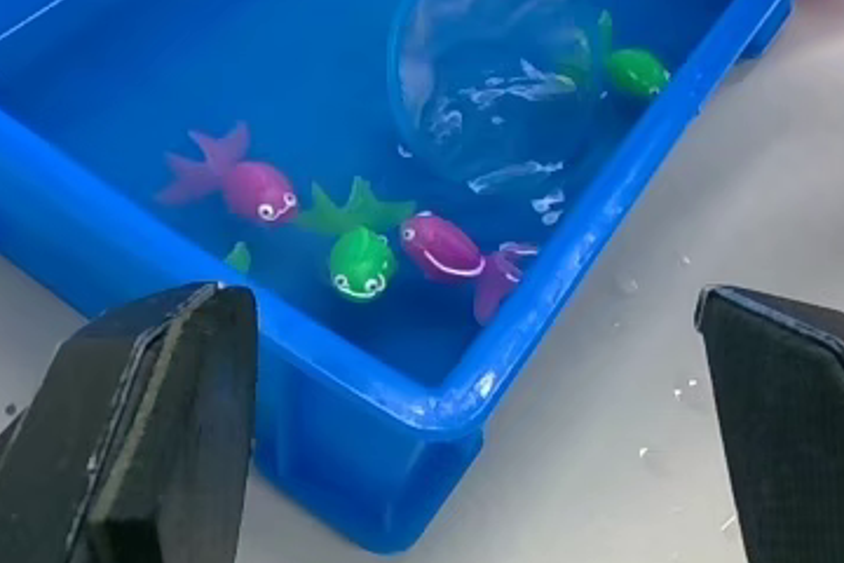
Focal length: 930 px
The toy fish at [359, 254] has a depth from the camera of 0.24 m.
